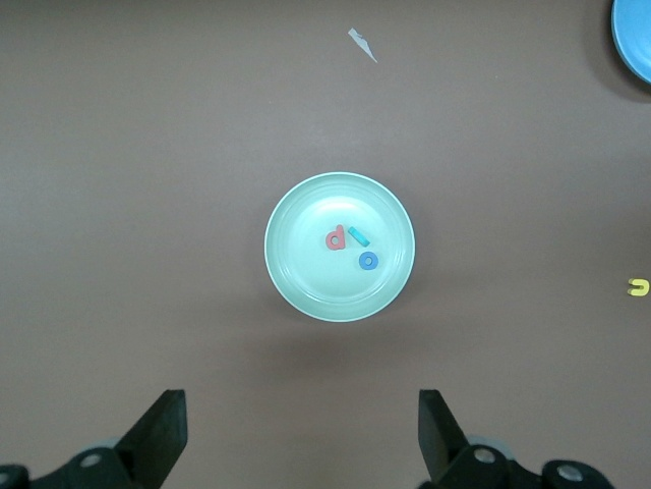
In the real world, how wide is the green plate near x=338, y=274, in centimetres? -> 19.5 centimetres
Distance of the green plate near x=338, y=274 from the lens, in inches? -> 21.3 inches
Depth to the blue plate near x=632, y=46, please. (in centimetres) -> 50.4 centimetres
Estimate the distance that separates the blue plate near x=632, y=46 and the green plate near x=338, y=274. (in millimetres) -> 480 millimetres
